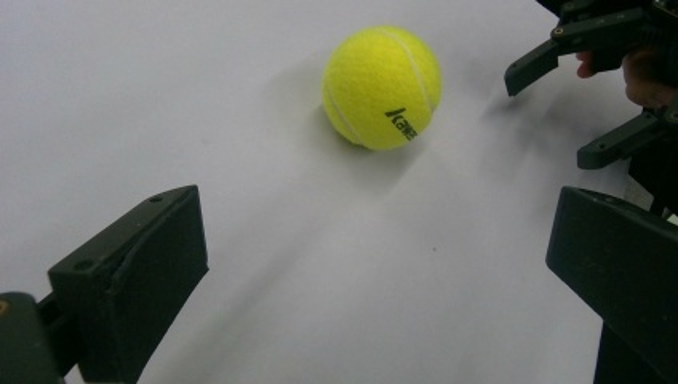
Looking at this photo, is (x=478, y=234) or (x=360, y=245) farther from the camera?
(x=478, y=234)

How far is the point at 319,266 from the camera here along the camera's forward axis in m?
0.17

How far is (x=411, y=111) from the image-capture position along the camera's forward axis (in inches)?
6.82

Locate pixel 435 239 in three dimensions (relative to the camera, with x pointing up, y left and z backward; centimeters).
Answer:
(-2.8, -5.7, -20.4)

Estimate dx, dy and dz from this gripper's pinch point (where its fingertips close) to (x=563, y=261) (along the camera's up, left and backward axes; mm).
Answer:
(-16, -48, 22)

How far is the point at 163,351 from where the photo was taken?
0.14 m

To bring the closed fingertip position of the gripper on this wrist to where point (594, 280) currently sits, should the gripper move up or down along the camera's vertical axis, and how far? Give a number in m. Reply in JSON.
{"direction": "down", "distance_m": 0.019}

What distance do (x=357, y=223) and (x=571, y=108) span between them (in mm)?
253

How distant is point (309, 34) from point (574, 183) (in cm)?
23.2

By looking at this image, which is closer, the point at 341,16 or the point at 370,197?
the point at 370,197

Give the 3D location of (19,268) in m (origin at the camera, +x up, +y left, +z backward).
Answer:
(-0.030, 0.126, -0.136)

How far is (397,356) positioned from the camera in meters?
0.17

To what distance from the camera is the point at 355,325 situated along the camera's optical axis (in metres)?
0.17

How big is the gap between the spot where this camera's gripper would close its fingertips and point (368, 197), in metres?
0.09

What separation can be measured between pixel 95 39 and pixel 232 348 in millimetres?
184

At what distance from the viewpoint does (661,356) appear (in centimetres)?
6.6

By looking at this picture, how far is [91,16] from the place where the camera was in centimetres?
19.9

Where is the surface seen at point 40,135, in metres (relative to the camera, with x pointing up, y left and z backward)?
(0.027, 0.140, -0.162)

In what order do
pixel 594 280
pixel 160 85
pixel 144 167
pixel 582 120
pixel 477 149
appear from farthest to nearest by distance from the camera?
pixel 582 120
pixel 477 149
pixel 160 85
pixel 144 167
pixel 594 280

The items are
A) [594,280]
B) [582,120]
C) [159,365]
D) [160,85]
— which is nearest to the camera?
[594,280]

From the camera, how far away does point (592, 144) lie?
201 mm

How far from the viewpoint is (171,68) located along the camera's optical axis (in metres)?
0.20

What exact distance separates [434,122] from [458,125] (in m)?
0.02

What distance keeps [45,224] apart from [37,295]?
0.03 m

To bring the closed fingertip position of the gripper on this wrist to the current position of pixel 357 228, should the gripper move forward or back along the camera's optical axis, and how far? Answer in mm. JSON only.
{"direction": "forward", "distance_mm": 79}

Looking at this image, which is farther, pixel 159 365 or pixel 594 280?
pixel 159 365

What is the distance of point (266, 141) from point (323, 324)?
103 millimetres
